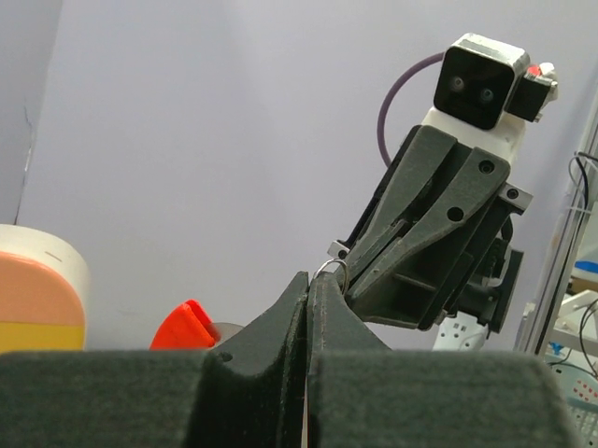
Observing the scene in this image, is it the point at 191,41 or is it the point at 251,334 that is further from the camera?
the point at 191,41

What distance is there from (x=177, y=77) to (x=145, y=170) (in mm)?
190

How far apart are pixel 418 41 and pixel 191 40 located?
0.428 m

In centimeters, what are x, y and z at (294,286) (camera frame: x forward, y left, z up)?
(12.4, 0.1, -1.9)

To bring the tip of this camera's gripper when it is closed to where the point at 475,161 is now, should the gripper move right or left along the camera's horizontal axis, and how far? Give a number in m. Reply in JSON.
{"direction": "right", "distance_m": 0.085}

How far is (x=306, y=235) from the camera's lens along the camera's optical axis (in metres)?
0.787

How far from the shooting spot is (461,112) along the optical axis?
22.5 cm

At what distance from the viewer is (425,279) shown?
212 mm

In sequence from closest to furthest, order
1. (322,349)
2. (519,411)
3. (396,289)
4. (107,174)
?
(519,411)
(322,349)
(396,289)
(107,174)

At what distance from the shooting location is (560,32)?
70.4 centimetres

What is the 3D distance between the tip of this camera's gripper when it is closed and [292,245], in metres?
0.643

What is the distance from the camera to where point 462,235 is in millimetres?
205

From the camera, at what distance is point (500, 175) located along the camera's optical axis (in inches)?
7.71

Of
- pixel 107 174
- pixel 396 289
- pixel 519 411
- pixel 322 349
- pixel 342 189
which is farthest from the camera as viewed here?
pixel 107 174

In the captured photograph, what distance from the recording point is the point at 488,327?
53.4cm

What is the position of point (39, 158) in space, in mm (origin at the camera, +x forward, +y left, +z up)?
(841, 511, 130)

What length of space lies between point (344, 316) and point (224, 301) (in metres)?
0.746

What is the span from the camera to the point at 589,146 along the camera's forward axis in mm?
690

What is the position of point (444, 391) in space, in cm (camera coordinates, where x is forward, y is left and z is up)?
(3.0, -1.1, -1.3)

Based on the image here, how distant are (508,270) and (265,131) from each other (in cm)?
49.4

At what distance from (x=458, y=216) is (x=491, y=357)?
0.570 ft

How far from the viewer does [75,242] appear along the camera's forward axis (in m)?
0.845

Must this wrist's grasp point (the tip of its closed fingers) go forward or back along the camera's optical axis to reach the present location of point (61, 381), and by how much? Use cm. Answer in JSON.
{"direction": "back", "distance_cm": 11.6}

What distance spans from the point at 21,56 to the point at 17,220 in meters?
0.317

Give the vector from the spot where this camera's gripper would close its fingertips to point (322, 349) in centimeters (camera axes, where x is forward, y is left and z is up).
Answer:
(-7.2, 0.0, -0.4)

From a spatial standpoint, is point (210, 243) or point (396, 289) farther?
point (210, 243)
